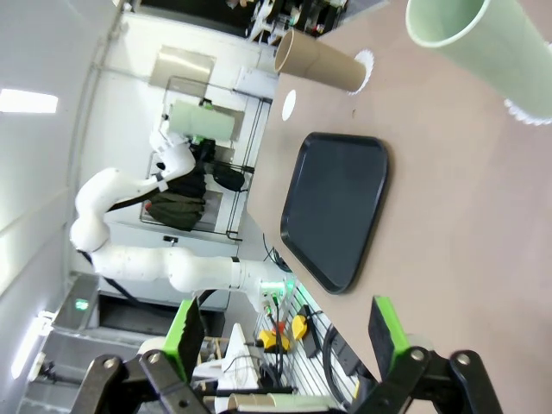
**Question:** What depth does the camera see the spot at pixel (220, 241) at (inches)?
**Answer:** 171.6 inches

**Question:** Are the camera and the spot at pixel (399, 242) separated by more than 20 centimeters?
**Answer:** Yep

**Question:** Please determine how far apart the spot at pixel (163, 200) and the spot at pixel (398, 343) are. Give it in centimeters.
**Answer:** 409.5 centimeters

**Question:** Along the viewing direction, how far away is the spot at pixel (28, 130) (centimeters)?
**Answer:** 212.1 centimeters

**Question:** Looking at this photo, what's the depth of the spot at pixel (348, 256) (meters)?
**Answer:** 0.500 meters

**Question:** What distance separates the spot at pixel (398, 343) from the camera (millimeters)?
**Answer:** 98 millimeters

